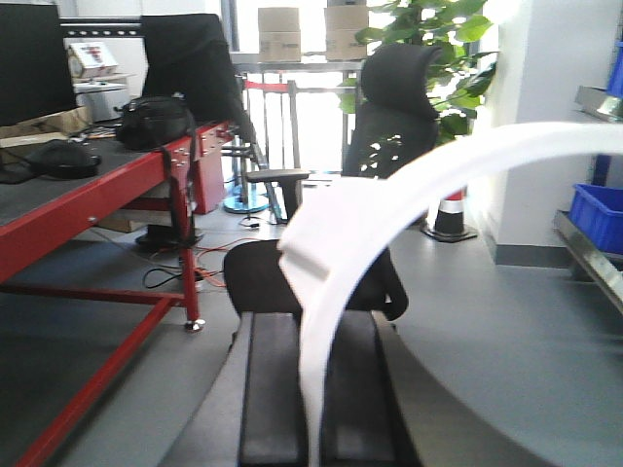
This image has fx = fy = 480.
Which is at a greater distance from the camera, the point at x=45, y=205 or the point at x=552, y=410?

point at x=552, y=410

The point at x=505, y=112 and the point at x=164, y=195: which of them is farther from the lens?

point at x=505, y=112

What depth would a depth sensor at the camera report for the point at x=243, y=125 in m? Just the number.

2.19

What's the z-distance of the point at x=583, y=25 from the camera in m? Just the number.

1.92

